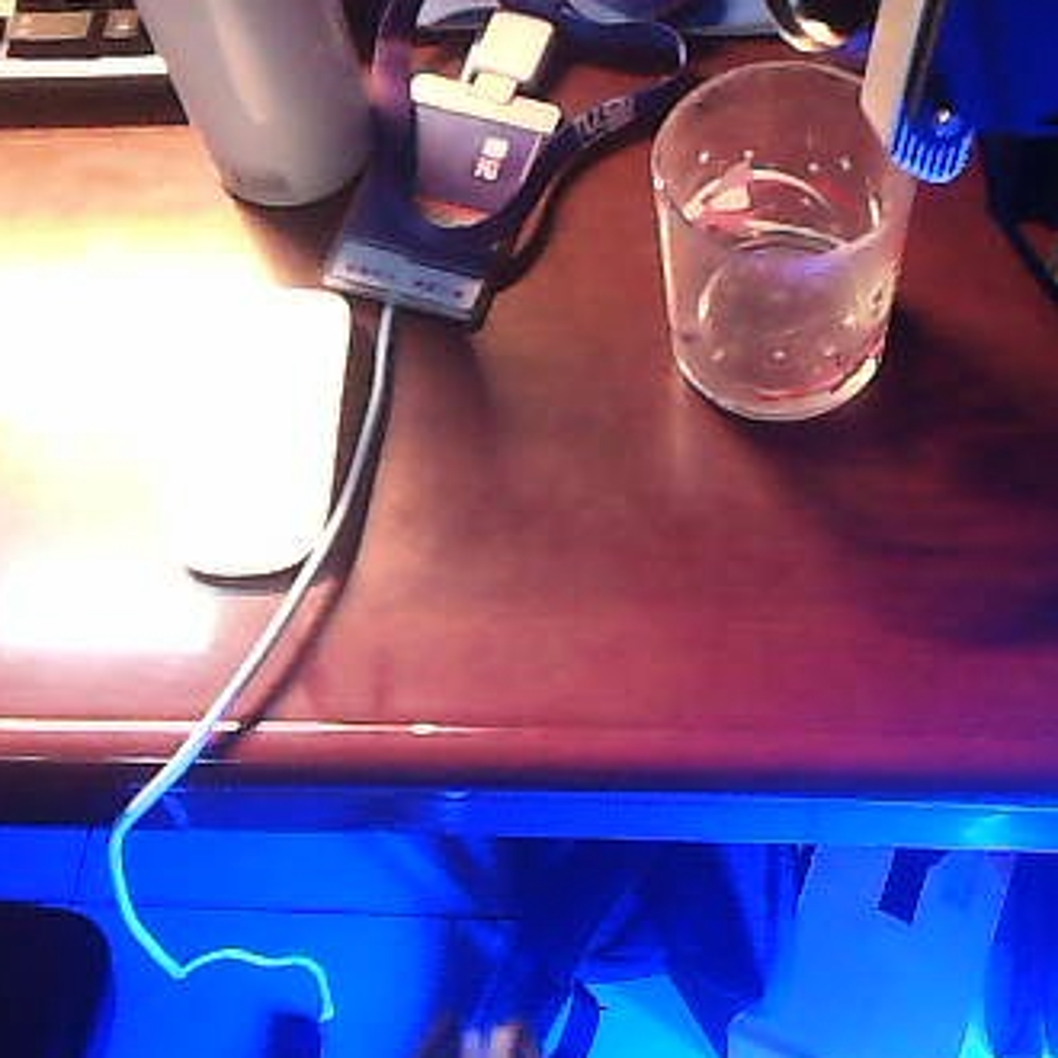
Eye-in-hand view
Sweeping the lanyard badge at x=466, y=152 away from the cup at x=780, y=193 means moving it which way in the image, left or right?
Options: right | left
left

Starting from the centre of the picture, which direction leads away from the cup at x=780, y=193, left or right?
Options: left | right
left

